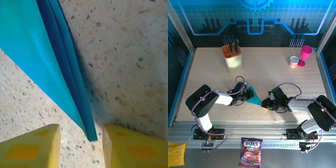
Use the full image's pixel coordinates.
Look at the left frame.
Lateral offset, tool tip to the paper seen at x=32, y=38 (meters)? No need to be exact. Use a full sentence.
The left/right gap between the gripper fingers and the paper seen at x=32, y=38 measures 0.03m left.
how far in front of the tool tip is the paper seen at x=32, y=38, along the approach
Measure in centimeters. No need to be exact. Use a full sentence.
In the gripper's forward direction, the gap from the tips to the paper seen at x=32, y=38 measures 4cm.
